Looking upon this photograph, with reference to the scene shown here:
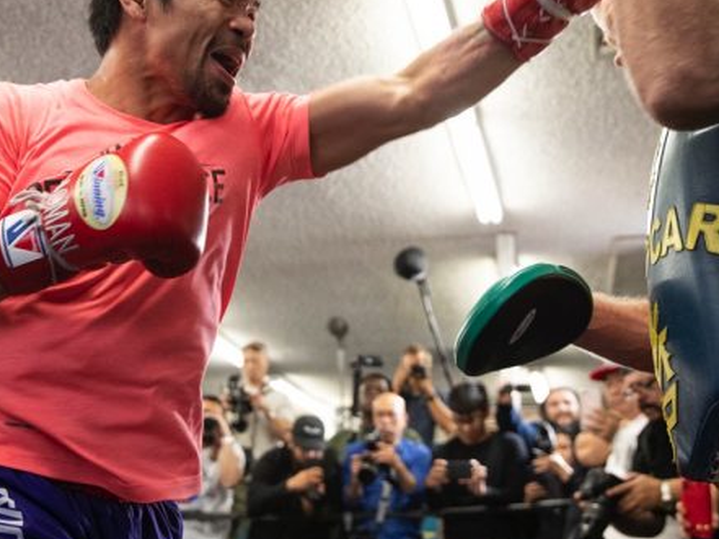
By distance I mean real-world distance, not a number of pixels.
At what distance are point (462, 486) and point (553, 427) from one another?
1388 mm

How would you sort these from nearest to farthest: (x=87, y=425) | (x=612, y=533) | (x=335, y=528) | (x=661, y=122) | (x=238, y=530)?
1. (x=661, y=122)
2. (x=87, y=425)
3. (x=612, y=533)
4. (x=335, y=528)
5. (x=238, y=530)

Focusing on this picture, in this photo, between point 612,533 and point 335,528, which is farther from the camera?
point 335,528

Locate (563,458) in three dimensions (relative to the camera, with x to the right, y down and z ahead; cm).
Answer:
(113, 105, 519)

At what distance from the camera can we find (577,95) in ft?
17.5

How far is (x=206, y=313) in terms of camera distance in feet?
5.12

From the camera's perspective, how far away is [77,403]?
1.39 meters

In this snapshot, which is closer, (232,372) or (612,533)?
(612,533)

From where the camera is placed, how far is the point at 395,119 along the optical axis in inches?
70.2

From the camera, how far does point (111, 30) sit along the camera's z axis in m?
1.88

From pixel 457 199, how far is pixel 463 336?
5.50 m

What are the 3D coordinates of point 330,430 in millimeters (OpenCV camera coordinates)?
(-591, 3189, 18220)

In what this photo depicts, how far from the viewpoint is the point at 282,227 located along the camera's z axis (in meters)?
7.43

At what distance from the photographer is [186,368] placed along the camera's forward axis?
4.93 feet

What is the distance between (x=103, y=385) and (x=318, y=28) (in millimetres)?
3601

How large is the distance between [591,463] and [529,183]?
2562 mm

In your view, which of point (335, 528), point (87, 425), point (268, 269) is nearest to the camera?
point (87, 425)

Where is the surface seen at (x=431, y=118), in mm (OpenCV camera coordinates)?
(142, -301, 1799)

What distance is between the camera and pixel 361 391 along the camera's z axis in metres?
6.37

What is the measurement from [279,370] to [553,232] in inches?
241

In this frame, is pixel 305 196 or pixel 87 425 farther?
pixel 305 196

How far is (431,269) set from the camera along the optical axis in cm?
848

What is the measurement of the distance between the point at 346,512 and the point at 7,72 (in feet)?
10.4
